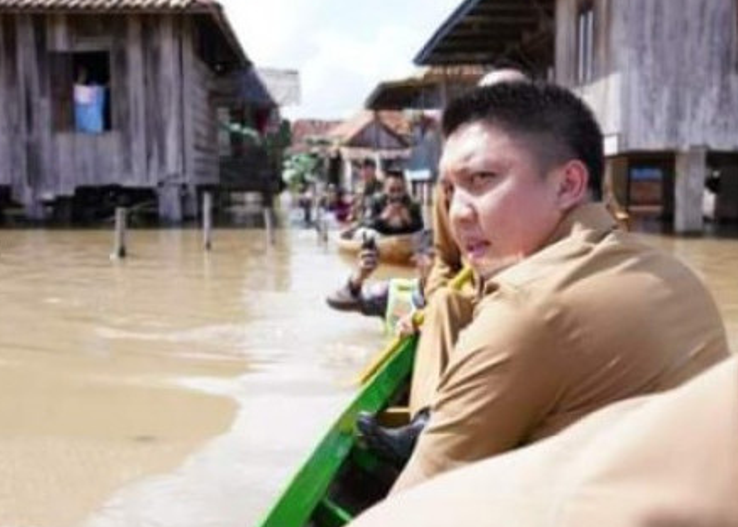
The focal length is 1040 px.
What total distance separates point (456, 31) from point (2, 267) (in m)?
10.7

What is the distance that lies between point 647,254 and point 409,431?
4.29ft

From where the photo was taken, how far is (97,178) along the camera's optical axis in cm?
1881

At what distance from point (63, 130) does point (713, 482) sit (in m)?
18.9

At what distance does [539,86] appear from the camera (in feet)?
8.88

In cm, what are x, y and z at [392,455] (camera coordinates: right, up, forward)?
(7, -61, 330)

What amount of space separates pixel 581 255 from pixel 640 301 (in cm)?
14

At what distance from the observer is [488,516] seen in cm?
79

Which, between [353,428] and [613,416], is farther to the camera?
[353,428]

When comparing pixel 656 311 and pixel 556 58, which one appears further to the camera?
pixel 556 58

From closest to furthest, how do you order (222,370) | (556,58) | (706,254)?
1. (222,370)
2. (706,254)
3. (556,58)

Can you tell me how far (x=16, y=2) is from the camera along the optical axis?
57.0 ft

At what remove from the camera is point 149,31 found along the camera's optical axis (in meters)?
18.4

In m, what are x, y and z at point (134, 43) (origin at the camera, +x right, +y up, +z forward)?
(-4.14, 3.89, 18.45)

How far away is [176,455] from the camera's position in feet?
17.4

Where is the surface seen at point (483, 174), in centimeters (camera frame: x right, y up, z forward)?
(29, 22, 261)

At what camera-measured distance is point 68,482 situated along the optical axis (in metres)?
4.85

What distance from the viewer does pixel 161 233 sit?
17637 mm

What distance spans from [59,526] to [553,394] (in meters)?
3.02

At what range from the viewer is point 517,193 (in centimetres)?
259

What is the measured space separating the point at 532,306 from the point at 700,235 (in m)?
13.8

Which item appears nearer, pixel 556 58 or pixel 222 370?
pixel 222 370

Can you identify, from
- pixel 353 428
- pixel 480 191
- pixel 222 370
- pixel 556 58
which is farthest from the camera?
pixel 556 58
